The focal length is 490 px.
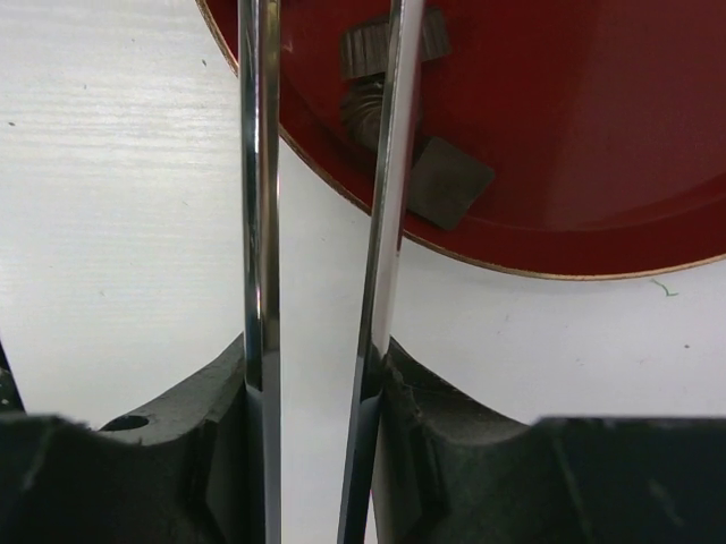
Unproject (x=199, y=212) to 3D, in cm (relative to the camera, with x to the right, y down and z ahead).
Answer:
(-6.7, -2.4, 19.4)

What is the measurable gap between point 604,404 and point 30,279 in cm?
28.6

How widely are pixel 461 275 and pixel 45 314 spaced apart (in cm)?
18.7

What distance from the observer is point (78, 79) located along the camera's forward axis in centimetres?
16.6

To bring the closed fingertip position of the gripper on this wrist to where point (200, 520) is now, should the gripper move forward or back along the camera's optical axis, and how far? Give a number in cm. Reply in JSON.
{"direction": "back", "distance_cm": 8.6}

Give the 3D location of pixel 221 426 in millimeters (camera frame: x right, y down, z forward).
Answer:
(-22, 24, 74)

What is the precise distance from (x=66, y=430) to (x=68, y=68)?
17.4 cm

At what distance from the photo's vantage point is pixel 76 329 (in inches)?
8.41

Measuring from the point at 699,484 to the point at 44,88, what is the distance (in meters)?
0.205

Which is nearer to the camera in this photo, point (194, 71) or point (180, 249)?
point (194, 71)

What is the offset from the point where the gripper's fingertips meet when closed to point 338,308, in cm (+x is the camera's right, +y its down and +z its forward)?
(0.3, -0.1, 7.4)

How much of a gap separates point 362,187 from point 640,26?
110 millimetres

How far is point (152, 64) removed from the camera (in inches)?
6.55

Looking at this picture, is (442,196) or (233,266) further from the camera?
(233,266)

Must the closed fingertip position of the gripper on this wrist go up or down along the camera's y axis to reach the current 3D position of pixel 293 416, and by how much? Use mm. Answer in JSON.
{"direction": "down", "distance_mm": 58}

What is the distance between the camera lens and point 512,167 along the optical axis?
196 millimetres

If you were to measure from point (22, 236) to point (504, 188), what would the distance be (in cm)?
19.7

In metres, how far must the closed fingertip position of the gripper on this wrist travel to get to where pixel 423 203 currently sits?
0.064

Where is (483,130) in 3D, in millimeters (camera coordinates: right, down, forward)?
(45, -53, 188)

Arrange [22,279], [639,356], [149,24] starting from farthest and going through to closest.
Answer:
[639,356]
[22,279]
[149,24]

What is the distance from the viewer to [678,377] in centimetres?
26.4

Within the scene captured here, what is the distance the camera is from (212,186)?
7.46 inches

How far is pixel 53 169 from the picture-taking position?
17.9cm

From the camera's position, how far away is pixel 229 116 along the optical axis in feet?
0.583

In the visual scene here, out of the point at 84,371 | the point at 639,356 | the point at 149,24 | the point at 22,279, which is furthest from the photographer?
the point at 639,356

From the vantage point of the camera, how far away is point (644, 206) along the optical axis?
0.211 metres

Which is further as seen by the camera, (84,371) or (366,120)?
(84,371)
